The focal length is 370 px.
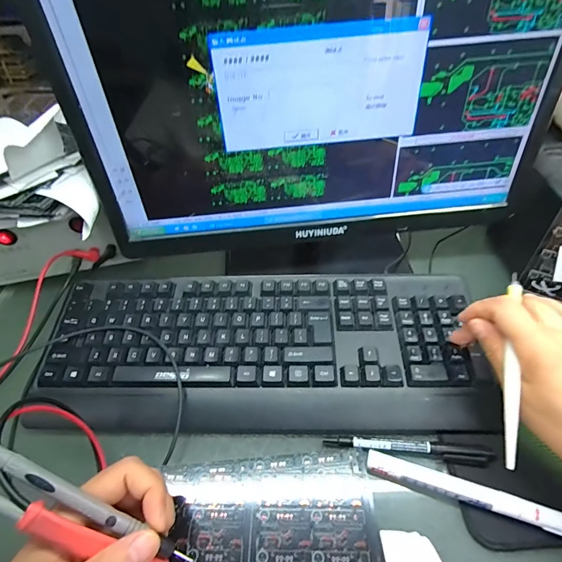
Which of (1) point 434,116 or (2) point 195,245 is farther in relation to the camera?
(2) point 195,245

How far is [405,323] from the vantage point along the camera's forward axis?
365 mm

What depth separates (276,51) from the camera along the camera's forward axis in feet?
0.980

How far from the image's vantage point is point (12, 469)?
0.655ft

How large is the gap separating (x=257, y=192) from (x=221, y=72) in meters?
0.112

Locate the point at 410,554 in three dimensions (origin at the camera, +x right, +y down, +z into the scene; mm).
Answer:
(88, 186, 250)

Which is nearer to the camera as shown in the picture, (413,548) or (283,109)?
(413,548)

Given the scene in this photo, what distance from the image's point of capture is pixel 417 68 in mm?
312

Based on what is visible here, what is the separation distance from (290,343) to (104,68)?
29.2cm

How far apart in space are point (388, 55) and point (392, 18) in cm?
2.5

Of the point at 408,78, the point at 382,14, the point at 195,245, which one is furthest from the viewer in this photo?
the point at 195,245

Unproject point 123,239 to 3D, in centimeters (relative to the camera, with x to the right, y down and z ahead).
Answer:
(-17.2, -4.5, 40.2)

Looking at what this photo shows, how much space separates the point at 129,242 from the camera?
39.9 cm

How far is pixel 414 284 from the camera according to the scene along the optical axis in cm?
39.9

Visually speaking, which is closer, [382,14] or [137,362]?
[382,14]

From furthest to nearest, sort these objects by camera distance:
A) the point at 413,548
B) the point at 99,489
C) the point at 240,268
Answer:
the point at 240,268 → the point at 413,548 → the point at 99,489

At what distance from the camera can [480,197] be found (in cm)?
39.7

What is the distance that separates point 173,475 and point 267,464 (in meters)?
0.073

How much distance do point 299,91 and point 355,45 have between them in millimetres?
56

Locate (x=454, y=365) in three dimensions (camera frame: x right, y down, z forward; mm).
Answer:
(161, 78, 339)

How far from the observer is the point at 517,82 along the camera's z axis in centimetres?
32.6

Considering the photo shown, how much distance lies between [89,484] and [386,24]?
390 mm

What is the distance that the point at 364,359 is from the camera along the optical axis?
1.131ft
